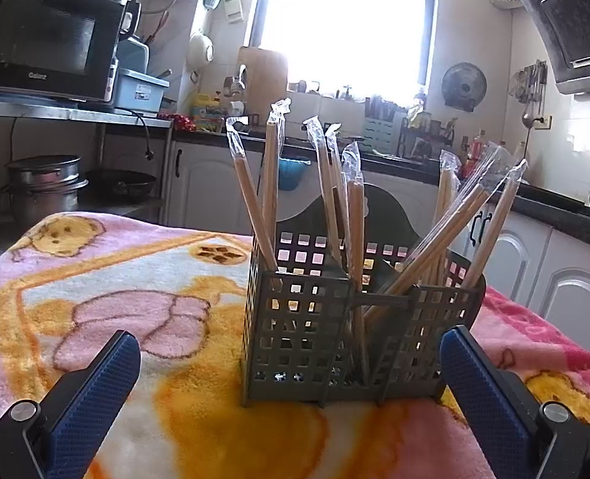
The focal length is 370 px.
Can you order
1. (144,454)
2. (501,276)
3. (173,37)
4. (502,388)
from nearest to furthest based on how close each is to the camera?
(502,388)
(144,454)
(501,276)
(173,37)

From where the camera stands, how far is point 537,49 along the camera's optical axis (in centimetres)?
158.7

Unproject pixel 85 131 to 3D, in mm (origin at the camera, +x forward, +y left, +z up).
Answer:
(1423, 937, 486)

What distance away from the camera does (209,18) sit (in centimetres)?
186.9

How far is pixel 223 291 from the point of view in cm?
43.4

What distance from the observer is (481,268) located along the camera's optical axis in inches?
10.15

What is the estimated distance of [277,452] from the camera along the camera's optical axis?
208 mm

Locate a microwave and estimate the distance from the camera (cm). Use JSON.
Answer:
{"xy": [36, 33], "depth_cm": 54.4}

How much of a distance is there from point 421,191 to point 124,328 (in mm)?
1496

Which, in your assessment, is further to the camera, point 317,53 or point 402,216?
point 317,53

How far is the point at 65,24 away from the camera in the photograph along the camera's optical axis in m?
0.599

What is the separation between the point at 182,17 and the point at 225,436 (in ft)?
6.610

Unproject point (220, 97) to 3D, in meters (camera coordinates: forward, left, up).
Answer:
(1.991, 0.424, 0.819)

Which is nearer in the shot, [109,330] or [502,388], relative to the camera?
[502,388]

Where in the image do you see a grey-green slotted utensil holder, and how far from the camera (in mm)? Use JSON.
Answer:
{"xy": [359, 336], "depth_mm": 259}

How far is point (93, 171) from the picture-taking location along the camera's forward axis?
144.0 cm

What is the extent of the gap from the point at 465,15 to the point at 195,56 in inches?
66.53

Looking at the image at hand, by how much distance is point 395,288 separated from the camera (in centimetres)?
25.5

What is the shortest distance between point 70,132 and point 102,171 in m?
0.237
